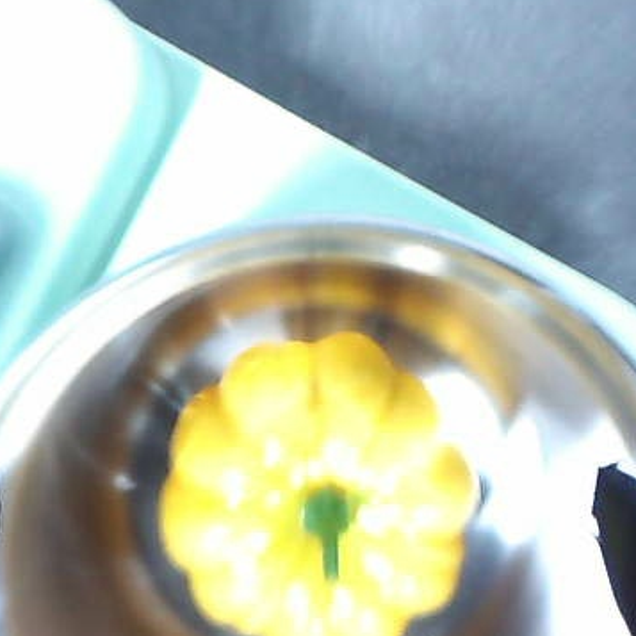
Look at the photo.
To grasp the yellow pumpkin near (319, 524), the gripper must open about 7.5 centimetres.
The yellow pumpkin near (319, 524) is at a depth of 18.8 centimetres.
